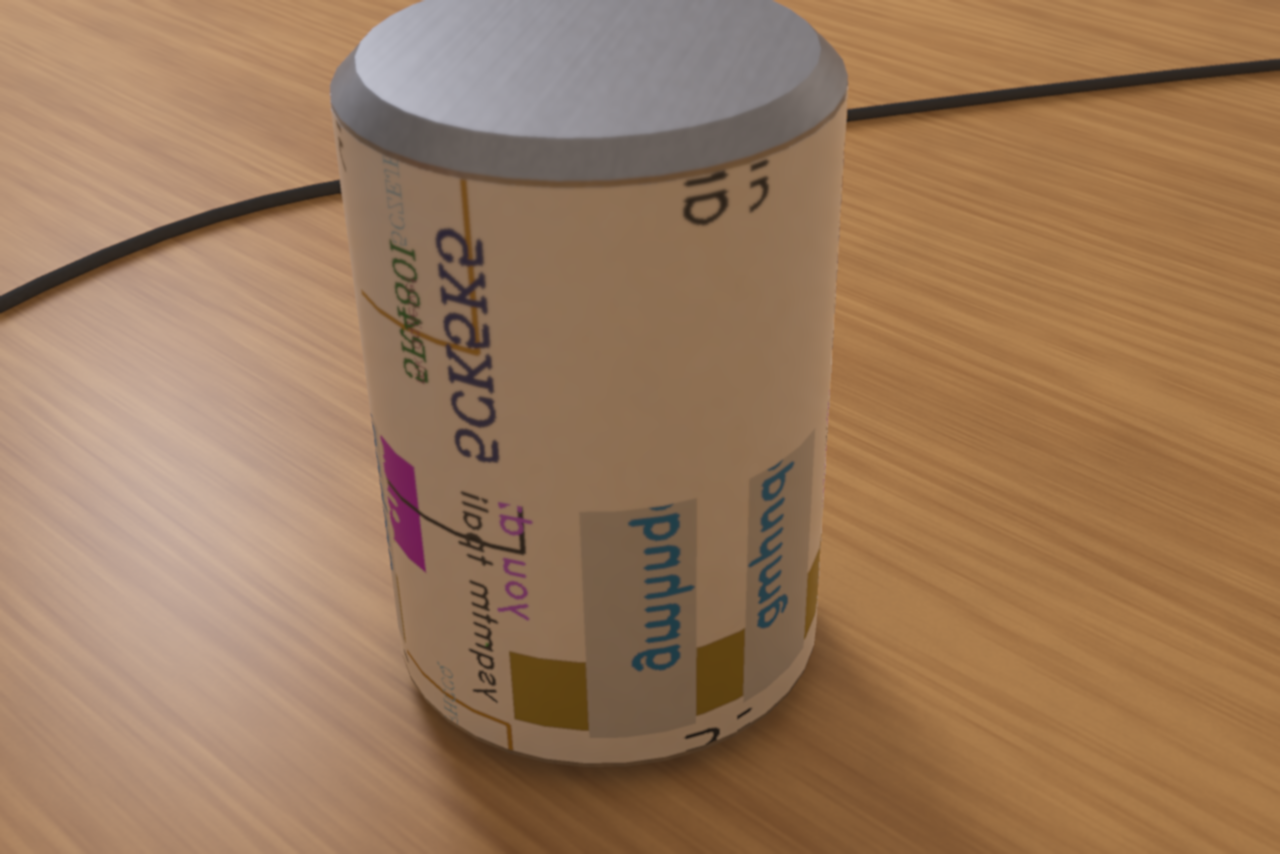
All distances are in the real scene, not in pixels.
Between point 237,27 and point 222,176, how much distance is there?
0.127m

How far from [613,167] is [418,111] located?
2.8 cm

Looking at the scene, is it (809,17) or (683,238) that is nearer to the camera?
(683,238)

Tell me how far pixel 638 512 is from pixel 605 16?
0.074 meters

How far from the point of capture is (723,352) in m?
0.219

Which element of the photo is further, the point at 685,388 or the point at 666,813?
the point at 666,813

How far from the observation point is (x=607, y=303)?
0.209 metres

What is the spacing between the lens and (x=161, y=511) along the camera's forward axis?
12.67 inches

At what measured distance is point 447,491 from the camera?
234mm

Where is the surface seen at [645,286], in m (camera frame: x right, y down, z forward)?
(0.001, -0.018, 0.208)

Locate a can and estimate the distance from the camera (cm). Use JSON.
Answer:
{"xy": [597, 357], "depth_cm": 21.3}

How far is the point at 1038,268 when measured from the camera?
1.320 ft

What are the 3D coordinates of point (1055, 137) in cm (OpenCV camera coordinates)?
(12.2, -8.5, 47.0)

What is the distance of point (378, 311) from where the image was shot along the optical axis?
22.7cm

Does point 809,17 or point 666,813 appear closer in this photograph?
point 666,813

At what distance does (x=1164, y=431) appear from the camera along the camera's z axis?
13.39 inches

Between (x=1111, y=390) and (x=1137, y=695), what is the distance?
0.099 m

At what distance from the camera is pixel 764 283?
8.55 inches
